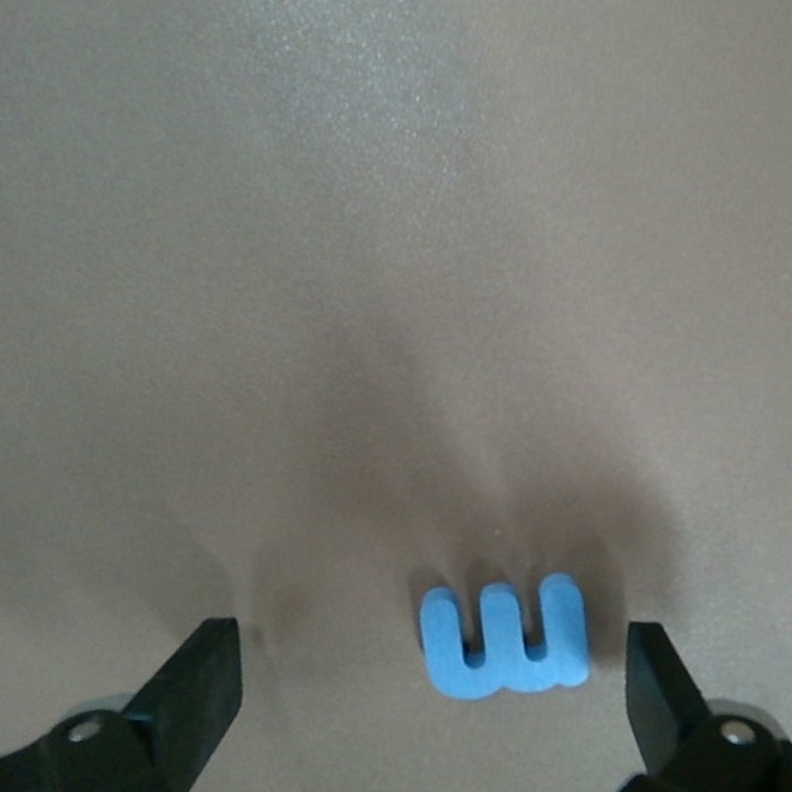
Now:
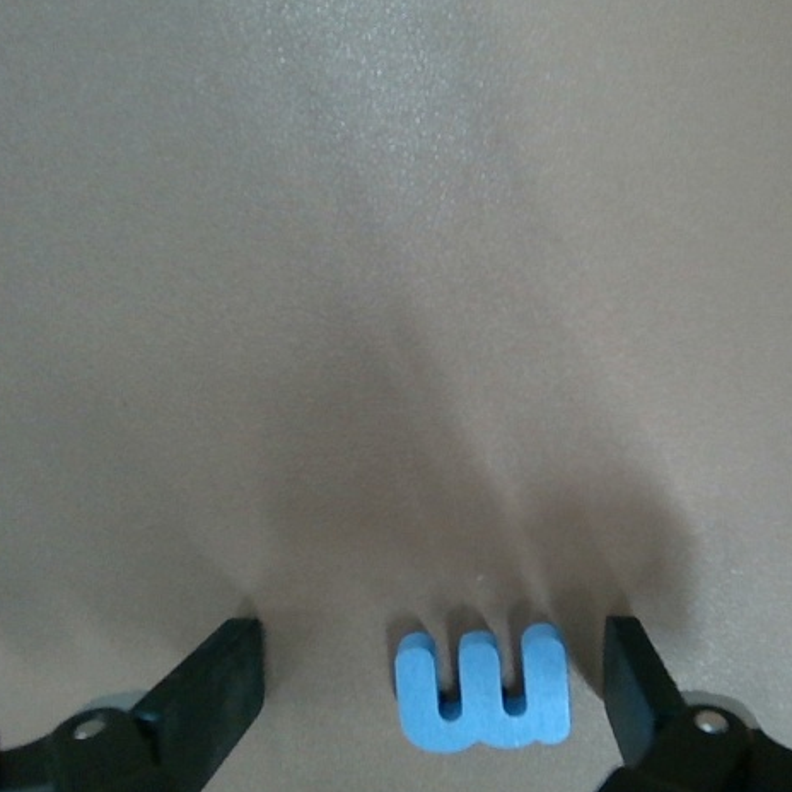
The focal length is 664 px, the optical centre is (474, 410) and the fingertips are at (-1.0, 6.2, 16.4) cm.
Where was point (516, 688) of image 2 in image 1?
[536, 635]
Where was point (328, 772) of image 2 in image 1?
[361, 725]
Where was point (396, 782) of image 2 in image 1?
[426, 732]
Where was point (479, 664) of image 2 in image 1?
[500, 614]
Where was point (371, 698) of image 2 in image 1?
[399, 652]
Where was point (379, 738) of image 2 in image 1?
[408, 690]
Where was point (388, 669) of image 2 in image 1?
[413, 623]
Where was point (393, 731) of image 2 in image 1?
[421, 683]
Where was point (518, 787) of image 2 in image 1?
[542, 731]
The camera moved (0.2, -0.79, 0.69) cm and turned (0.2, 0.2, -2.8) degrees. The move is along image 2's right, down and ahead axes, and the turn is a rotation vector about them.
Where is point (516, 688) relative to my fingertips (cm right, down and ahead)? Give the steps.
Same point in image 1: (536, 635)
Lens distortion: small
Corrected for the turn = (536, 635) rotated by (-0.2, -0.2, 2.8) degrees = (523, 640)
Disparity in y = 640 - 688 = -48 px
Pixels from centre = 640 - 410 = 230 px
Depth = (focal length * move down - pixels from centre * move ahead) / disparity = (664 * (-0.79) - 230 * 0.69) / (-48) = (-524.56 - 158.7) / (-48) = -683.26 / (-48) = 14.2 cm
Right of the camera = (x - centre x) * depth / focal length = (516 - 474) * 14.2 / 664 = 0.9 cm
Down from the camera = (y - centre y) * depth / focal length = (688 - 410) * 14.2 / 664 = 5.9 cm
Offset = (right, down, depth) - fingertips = (0.9, 5.9, 14.2) - (-1.0, 6.2, 16.4) = (1.9, -0.3, -2.2) cm
Would closing now pinch that exact spot? yes
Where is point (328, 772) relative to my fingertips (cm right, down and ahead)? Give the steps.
Same point in image 1: (361, 725)
Lens distortion: small
Corrected for the turn = (361, 725) rotated by (-0.2, -0.2, 2.8) degrees = (343, 722)
Disparity in y = 722 - 772 = -50 px
Pixels from centre = 722 - 410 = 312 px
Depth = (focal length * move down - pixels from centre * move ahead) / disparity = (664 * (-0.79) - 312 * 0.69) / (-50) = (-524.56 - 215.28) / (-50) = -739.84 / (-50) = 14.8 cm
Right of the camera = (x - centre x) * depth / focal length = (328 - 474) * 14.8 / 664 = -3.3 cm
Down from the camera = (y - centre y) * depth / focal length = (772 - 410) * 14.8 / 664 = 8.1 cm
Offset = (right, down, depth) - fingertips = (-3.3, 8.1, 14.8) - (-1.0, 6.2, 16.4) = (-2.3, 1.9, -1.6) cm
Would closing now pinch that exact spot? maybe
